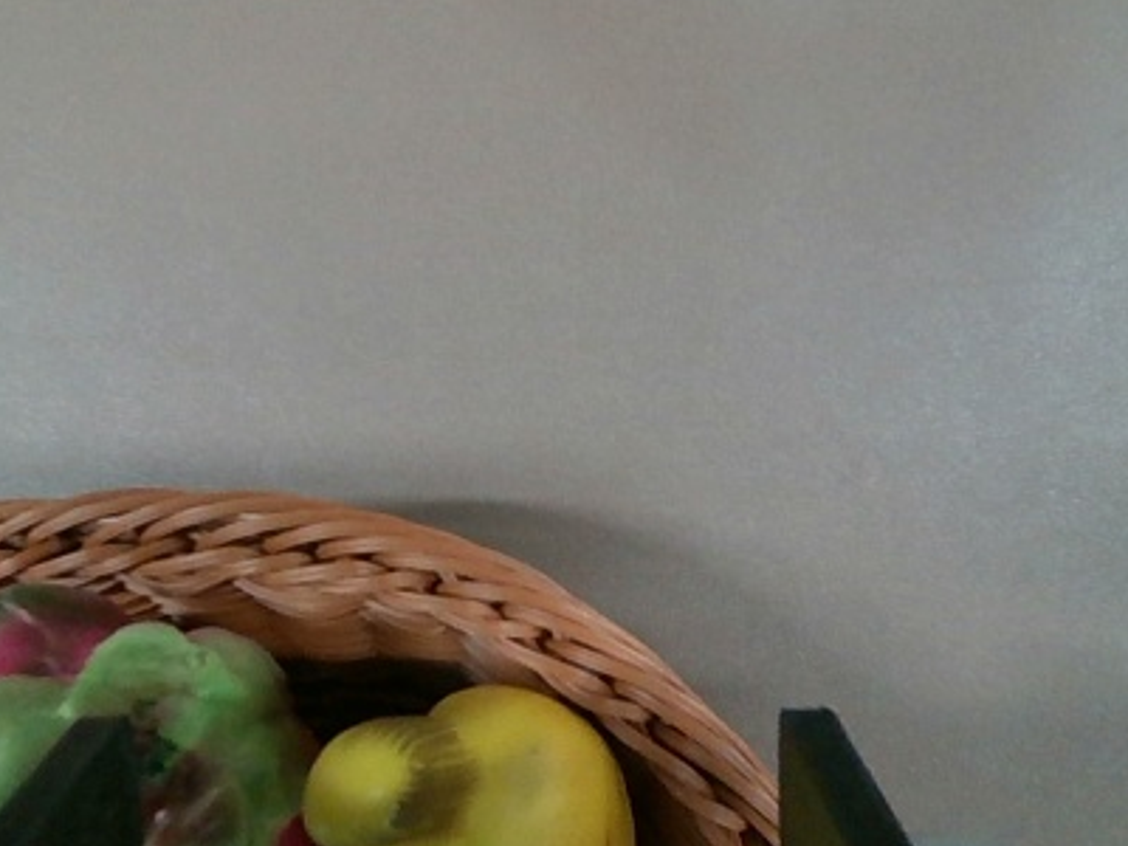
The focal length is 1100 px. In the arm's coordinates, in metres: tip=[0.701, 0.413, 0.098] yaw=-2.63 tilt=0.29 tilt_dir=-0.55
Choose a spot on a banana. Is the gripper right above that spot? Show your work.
Banana: at (497, 785)
Going straight down, the gripper lands at: (490, 699)
Offset right in the picture ~ 0.002 m
Offset up in the picture ~ -0.013 m
Picture right, in the arm's axes = (cos(yaw), sin(yaw)) = (cos(-2.63), sin(-2.63)) = (-0.872, -0.490)
Picture up, in the arm's axes = (-sin(yaw), cos(yaw)) = (0.490, -0.872)
Move = offset right * picture right + offset up * picture up = 0.002 * (-0.872, -0.490) + (-0.013) * (0.490, -0.872) = (-0.008, 0.010) m
Target = tip + move = (0.701, 0.413) + (-0.008, 0.010) = (0.693, 0.423) m
Length of the move = sqrt((-0.008)**2 + 0.010**2) = 0.013 m
Lined up (within 0.02 m)? 0.013 < 0.02, so yes
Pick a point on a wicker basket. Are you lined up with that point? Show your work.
Wicker basket: at (384, 613)
Going straight down, the gripper lands at: (490, 699)
Offset right in the picture ~ -0.021 m
Offset up in the picture ~ 0.014 m
Picture right, in the arm's axes = (cos(yaw), sin(yaw)) = (cos(-2.63), sin(-2.63)) = (-0.872, -0.490)
Picture up, in the arm's axes = (-sin(yaw), cos(yaw)) = (0.490, -0.872)
Move = offset right * picture right + offset up * picture up = -0.021 * (-0.872, -0.490) + 0.014 * (0.490, -0.872) = (0.025, -0.002) m
Target = tip + move = (0.701, 0.413) + (0.025, -0.002) = (0.726, 0.411) m
Length of the move = sqrt(0.025**2 + (-0.002)**2) = 0.025 m
Lined up (within 0.02 m)? 0.025 >= 0.02, so no
